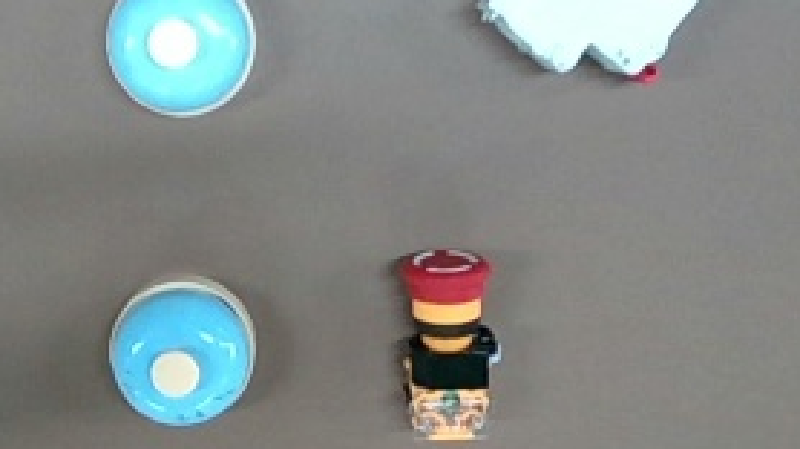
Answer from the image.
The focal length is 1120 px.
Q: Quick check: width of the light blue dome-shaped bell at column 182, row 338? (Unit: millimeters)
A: The light blue dome-shaped bell at column 182, row 338: about 61 millimeters.
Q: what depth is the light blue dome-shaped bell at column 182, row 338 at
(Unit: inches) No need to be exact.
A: 18 inches from the camera.
